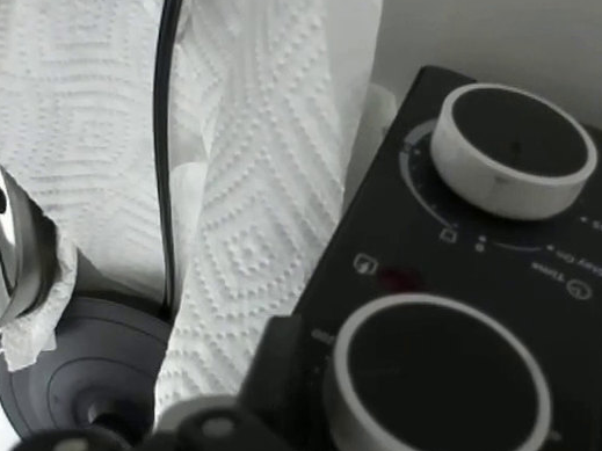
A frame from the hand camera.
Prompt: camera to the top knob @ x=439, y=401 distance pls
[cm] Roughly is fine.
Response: Around 15 cm.

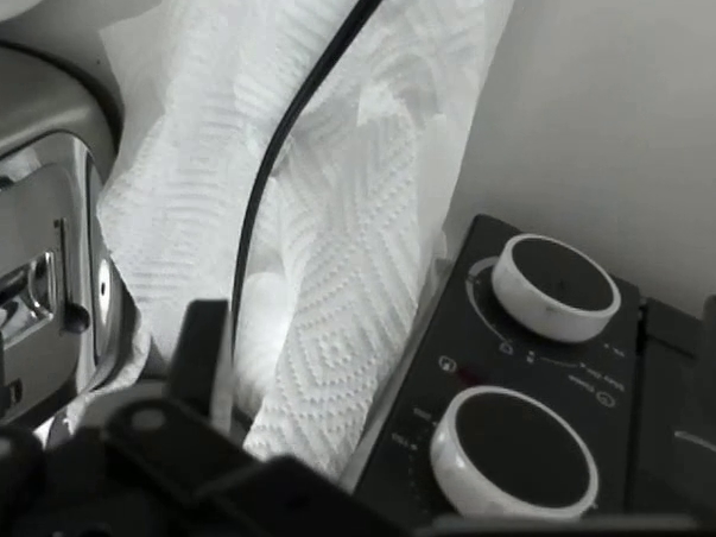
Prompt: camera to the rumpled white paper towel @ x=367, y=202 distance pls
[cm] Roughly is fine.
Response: Around 32 cm.

